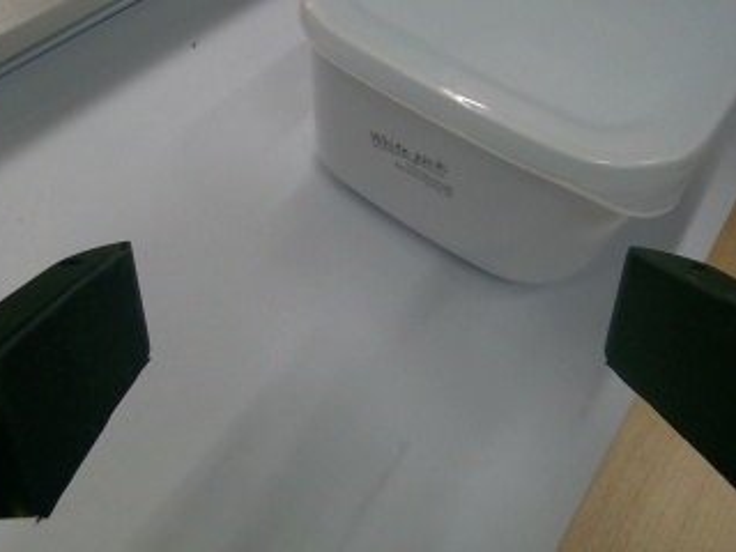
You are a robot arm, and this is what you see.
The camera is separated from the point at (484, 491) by 13.5 centimetres.
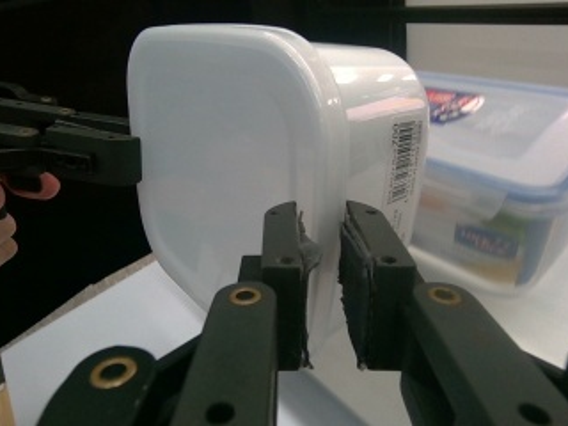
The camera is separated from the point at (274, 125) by 12.0 centimetres.
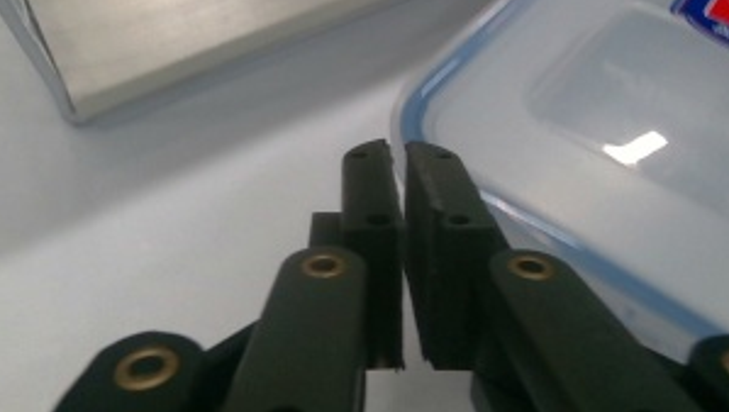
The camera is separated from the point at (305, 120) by 20.2 centimetres.
